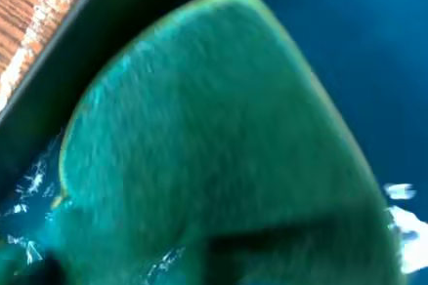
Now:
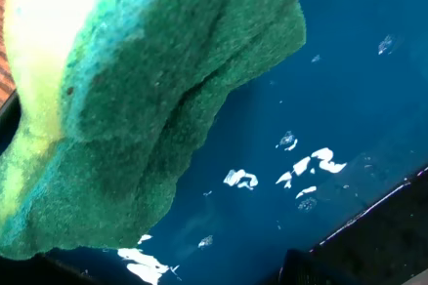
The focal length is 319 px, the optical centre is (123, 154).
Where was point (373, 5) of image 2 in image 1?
out of view
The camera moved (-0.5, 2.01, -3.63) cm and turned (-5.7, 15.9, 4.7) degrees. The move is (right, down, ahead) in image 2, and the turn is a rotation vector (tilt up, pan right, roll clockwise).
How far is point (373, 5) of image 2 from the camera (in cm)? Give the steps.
In image 1: out of view, so can't triangulate
Estimated depth ~ 12.3 cm
